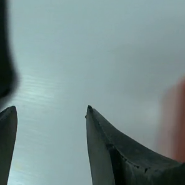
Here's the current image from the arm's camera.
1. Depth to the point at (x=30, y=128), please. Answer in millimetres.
Roughly 338 millimetres.
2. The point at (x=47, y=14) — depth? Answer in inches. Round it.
Roughly 14 inches.
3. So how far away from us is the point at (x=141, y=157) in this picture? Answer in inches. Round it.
Roughly 3 inches.
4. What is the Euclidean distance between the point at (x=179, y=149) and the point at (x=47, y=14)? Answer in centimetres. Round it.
Roughly 25 centimetres.
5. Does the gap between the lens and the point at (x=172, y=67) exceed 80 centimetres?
No.
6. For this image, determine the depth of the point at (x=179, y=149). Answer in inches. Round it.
Roughly 13 inches.
